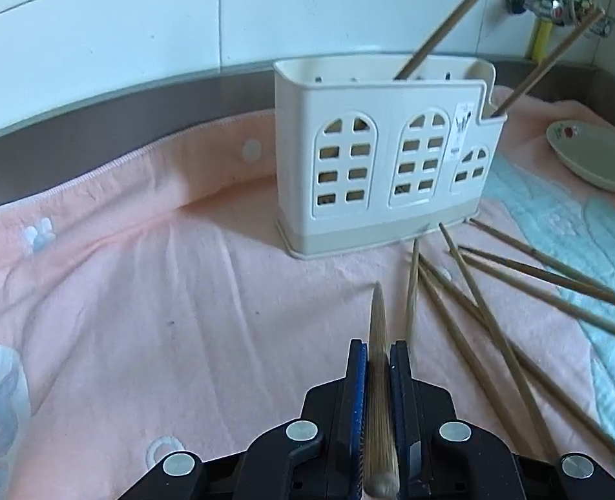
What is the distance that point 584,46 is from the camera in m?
0.501

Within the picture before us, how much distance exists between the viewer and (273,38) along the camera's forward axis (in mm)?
349

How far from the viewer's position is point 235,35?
13.11 inches

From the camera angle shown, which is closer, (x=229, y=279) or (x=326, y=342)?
(x=326, y=342)

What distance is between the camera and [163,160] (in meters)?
0.334

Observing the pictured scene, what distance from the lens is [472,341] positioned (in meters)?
0.252

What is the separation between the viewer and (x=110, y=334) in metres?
0.255

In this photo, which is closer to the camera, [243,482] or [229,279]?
[243,482]

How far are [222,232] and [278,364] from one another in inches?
5.51

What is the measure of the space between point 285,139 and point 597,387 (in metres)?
0.283

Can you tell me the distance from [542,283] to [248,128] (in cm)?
29.9

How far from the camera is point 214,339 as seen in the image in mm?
257

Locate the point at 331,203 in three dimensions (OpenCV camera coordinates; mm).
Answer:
(17, -34, 289)

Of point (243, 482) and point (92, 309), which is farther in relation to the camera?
point (92, 309)

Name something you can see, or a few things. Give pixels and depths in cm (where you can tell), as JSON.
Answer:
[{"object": "small white dish", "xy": [600, 154], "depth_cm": 45.6}, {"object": "white utensil holder", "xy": [385, 157], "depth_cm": 27.3}, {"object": "brown chopstick", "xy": [376, 345]}]

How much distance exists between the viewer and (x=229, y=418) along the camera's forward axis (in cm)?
21.5

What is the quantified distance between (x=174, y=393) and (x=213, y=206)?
19.0 centimetres

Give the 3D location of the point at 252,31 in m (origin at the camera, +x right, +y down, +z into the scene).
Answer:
(-0.059, -0.205, 0.337)
